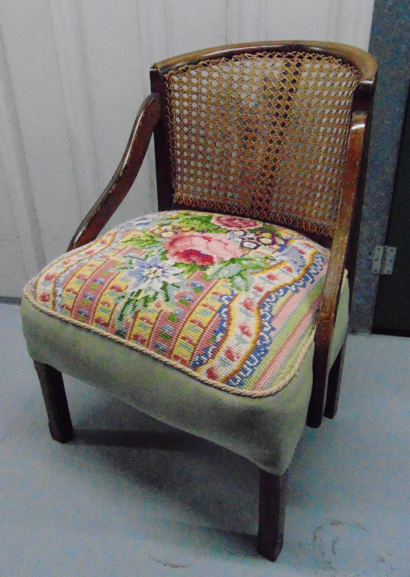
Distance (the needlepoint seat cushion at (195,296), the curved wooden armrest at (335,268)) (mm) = 227
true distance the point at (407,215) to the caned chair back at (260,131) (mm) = 433
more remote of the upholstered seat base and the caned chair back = caned chair back
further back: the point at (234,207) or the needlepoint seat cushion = point at (234,207)
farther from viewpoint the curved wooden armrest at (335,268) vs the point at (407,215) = point at (407,215)
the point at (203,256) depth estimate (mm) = 1098
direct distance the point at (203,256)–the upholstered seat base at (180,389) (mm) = 242
